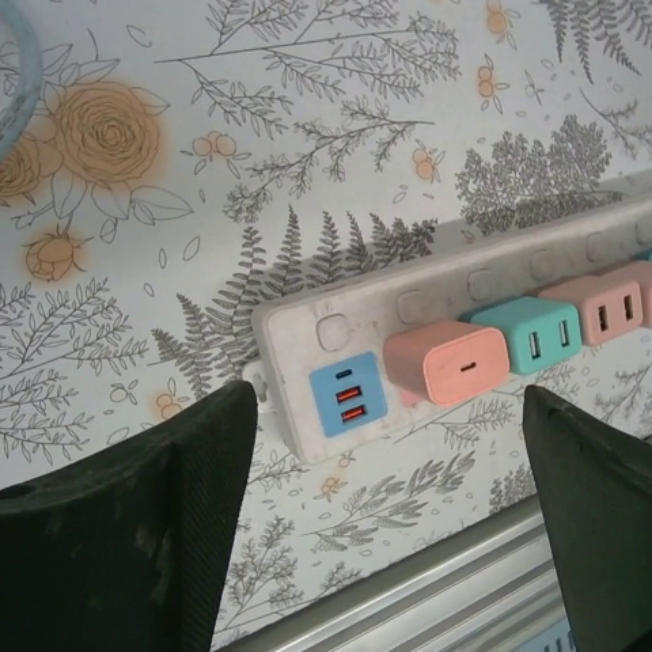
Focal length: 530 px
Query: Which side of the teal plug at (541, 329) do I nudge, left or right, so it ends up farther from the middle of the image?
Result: left
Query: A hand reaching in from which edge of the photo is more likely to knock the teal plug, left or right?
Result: right
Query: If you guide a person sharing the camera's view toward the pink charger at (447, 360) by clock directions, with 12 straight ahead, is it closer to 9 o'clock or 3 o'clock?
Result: 3 o'clock
